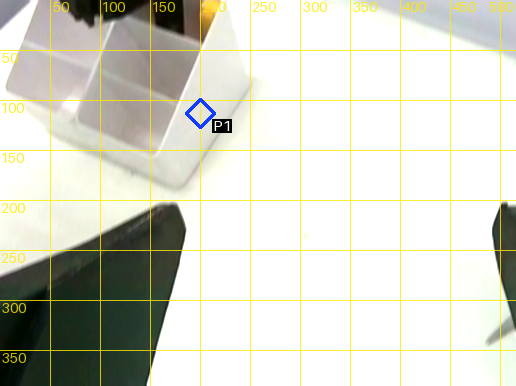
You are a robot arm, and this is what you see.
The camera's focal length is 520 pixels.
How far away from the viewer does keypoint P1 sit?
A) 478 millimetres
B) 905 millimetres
A
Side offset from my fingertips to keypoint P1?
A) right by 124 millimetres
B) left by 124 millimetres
B
